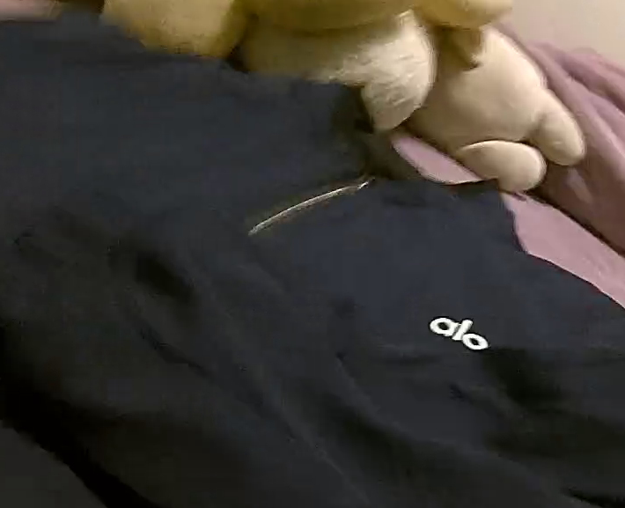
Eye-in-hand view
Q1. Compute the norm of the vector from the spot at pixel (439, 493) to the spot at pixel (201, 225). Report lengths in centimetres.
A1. 9.6 cm

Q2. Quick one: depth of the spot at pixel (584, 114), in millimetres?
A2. 683 mm

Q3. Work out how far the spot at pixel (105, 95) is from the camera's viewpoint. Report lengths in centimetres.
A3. 35.6 cm

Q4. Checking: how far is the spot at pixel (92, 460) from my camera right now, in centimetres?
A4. 13.9 cm

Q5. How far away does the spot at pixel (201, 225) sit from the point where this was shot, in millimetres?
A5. 183 mm

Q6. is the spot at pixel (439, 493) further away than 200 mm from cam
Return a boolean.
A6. false

